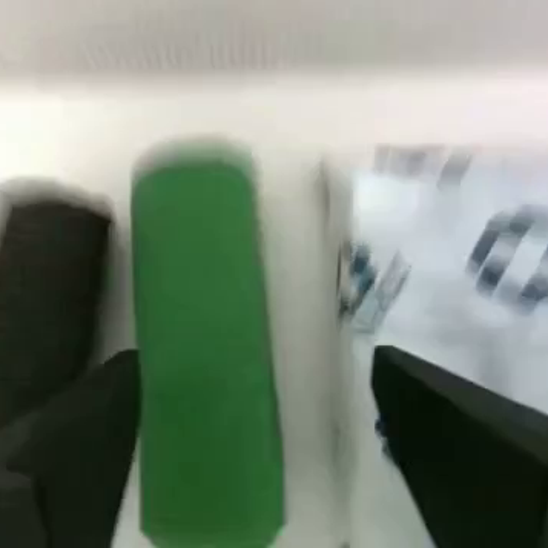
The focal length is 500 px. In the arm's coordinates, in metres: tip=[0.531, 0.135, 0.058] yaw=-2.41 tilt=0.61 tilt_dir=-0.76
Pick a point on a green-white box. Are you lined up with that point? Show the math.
Green-white box: pixel (203, 341)
Going straight down, the gripper lands at: (251, 368)
Error right in the picture ≈ -0.012 m
Error up in the picture ≈ 0.006 m
Picture right, in the arm's axes = (cos(yaw), sin(yaw)) = (cos(-2.41), sin(-2.41)) = (-0.744, -0.668)
Picture up, in the arm's axes = (-sin(yaw), cos(yaw)) = (0.668, -0.744)
Move = error right × picture right + error up × picture up = -0.012 × (-0.744, -0.668) + 0.006 × (0.668, -0.744) = (0.013, 0.004) m
New position = tip + move = (0.531, 0.135) + (0.013, 0.004) = (0.544, 0.139) m
Distance to move = √(0.013² + 0.004²) = 0.014 m
Lined up (within 0.02 m)? 0.014 < 0.02, so yes
